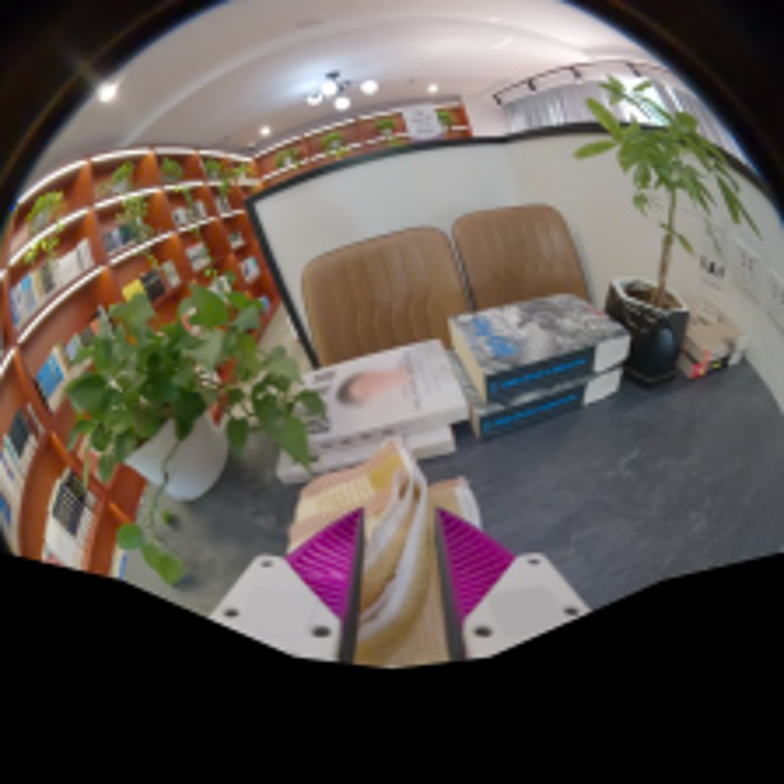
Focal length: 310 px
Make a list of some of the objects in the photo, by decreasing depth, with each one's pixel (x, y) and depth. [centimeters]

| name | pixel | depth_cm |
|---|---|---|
| green leafy potted plant | [292, 155] | 323.8 |
| green leafy potted plant | [334, 141] | 319.6 |
| brown wooden chair | [509, 253] | 81.2 |
| brown wooden chair | [397, 288] | 75.4 |
| white plant pot | [201, 460] | 36.9 |
| white book | [407, 390] | 36.5 |
| white book | [428, 442] | 33.0 |
| thick gray book | [509, 351] | 31.0 |

